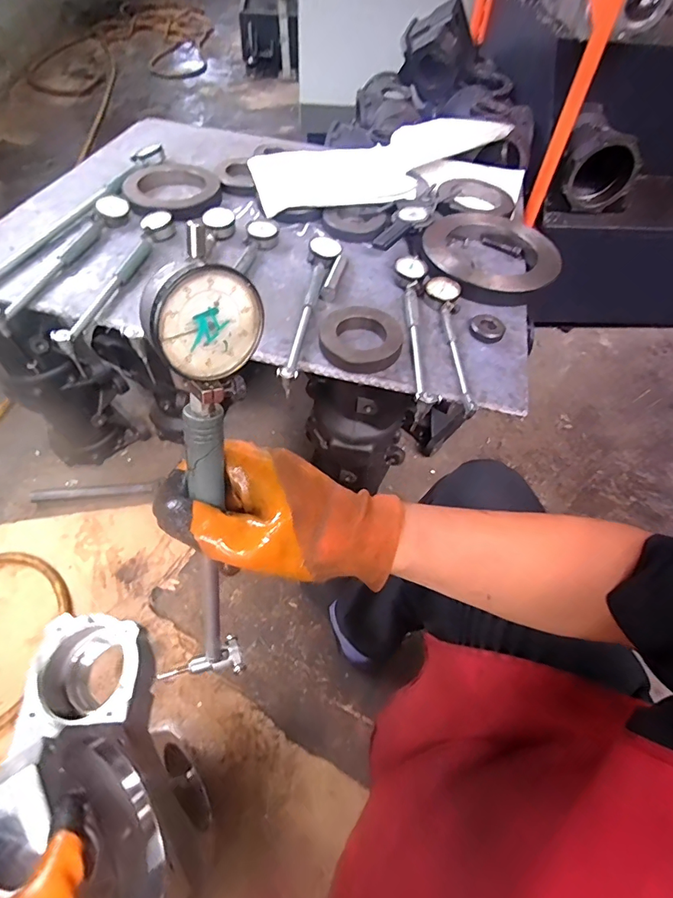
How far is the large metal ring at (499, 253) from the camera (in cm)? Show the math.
Edges: (421, 246), (559, 273)
Actual size ≈ 24.5 cm
Apparent size = sqrt((559 - 421)^2 + (273 - 246)^2) = 141 px
Focal length ≈ 450 px
Depth = focal length * actual size / apparent size = 450 * 24.5 / 141 = 78.2 cm
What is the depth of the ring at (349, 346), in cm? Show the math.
Edges: (318, 340), (403, 340)
Actual size ≈ 12.1 cm
Apparent size = 403 - 318 = 85 px
Depth = focal length * actual size / apparent size = 450 * 12.1 / 85 = 64.1 cm
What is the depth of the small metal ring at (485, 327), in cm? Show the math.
Edges: (468, 328), (505, 328)
Actual size ≈ 5.7 cm
Apparent size = 505 - 468 = 37 px
Depth = focal length * actual size / apparent size = 450 * 5.7 / 37 = 69.3 cm
